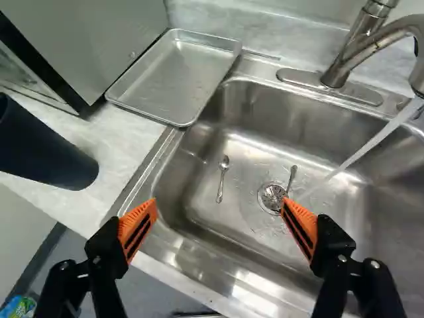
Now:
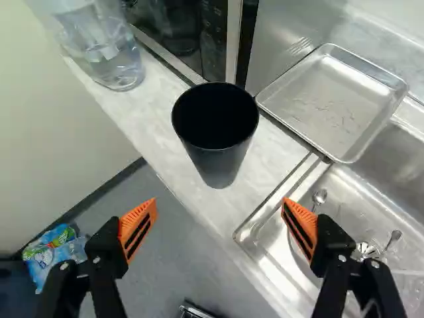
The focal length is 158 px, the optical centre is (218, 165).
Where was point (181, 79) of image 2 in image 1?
[39, 102]
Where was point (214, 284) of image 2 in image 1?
hidden
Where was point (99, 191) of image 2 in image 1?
[43, 248]
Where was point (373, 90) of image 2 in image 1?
[218, 57]
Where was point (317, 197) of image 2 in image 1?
[221, 163]
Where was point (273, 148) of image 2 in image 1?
[132, 134]
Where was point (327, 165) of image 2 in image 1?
[184, 133]
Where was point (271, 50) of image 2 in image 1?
[78, 49]
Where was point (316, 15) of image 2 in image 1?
[121, 8]
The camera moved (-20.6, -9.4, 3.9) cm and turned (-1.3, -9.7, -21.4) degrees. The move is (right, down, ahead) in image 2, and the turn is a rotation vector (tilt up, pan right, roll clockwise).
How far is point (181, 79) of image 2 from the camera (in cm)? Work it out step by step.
In image 1: (39, 102)
Lens distortion: too large to triangulate
Depth ≈ 41.8 cm
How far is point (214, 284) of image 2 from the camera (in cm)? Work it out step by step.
In image 1: hidden, so can't triangulate
Depth ≈ 87.6 cm
